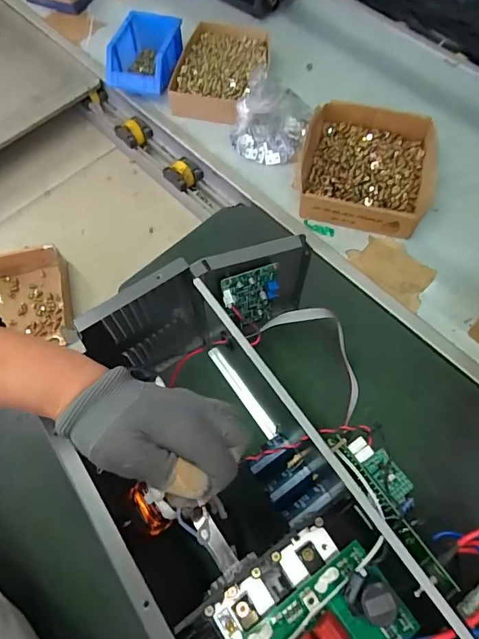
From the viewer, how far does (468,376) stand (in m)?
0.583

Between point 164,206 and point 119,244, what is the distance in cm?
11.1

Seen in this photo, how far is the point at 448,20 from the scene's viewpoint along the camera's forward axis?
1032 mm

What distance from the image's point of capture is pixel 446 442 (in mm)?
578

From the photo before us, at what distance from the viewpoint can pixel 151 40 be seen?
870 mm

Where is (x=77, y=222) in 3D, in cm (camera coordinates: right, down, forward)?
(-30.2, -18.1, 81.1)

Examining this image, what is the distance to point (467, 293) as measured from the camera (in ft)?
2.138

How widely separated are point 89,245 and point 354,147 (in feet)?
1.666

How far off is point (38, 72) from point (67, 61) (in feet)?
0.225

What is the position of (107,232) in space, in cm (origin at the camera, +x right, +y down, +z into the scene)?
(-24.4, -16.1, 80.7)

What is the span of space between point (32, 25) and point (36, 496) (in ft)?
3.164

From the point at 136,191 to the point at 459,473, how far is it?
71.5 centimetres

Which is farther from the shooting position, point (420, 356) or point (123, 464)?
point (420, 356)

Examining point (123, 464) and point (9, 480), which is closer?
point (123, 464)

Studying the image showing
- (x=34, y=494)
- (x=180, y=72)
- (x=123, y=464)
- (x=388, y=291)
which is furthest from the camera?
(x=180, y=72)

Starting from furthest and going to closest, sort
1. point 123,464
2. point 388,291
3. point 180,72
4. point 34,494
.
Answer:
point 180,72 > point 388,291 > point 34,494 > point 123,464

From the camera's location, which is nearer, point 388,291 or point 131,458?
point 131,458

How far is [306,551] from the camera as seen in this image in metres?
0.356

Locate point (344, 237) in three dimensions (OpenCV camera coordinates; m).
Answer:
(0.166, -0.129, 0.688)

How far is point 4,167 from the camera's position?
2.886 feet

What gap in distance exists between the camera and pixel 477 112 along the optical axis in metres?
0.796

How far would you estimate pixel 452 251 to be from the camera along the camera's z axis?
0.691 metres

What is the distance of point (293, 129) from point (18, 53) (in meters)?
0.644
